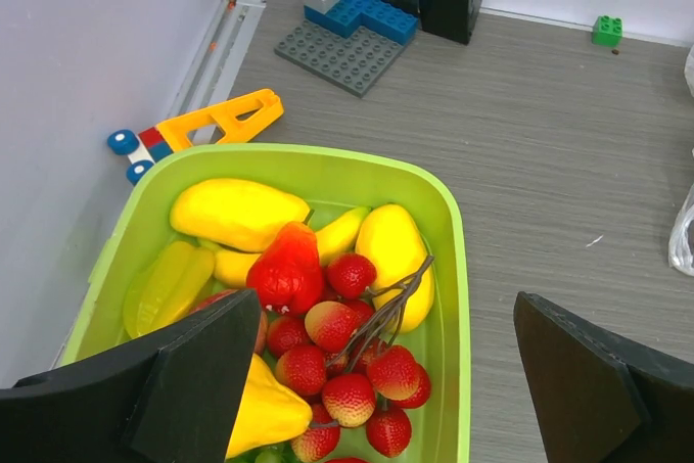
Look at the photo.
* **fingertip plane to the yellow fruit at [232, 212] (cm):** 18.9
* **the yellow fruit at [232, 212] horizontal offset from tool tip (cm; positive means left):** 13.7
